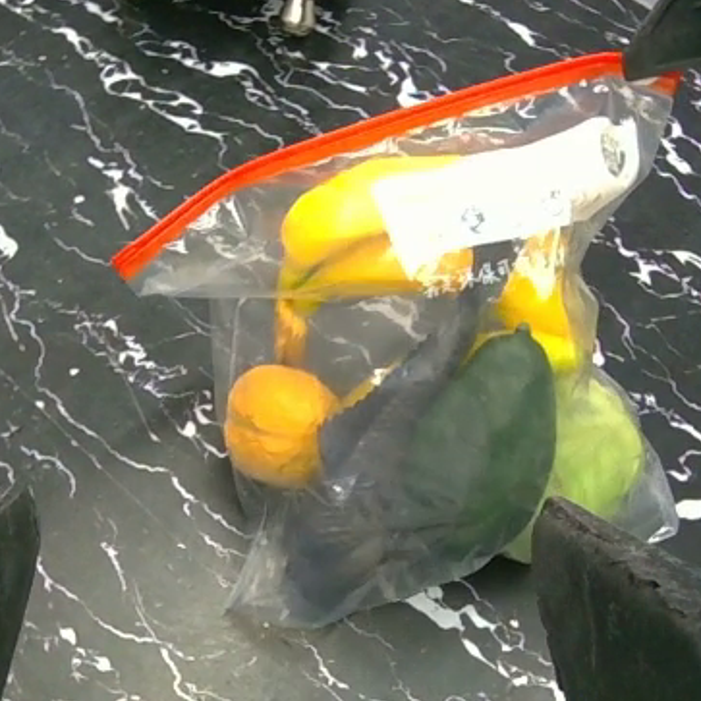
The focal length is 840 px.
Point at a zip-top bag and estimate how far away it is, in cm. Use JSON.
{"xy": [381, 250], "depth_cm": 32.6}
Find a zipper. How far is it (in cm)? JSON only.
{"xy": [535, 82], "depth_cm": 36.2}
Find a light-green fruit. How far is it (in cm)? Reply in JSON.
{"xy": [597, 435], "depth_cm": 37.2}
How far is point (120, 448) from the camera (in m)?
0.45
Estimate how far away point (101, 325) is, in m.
0.48
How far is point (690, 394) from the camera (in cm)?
50.6
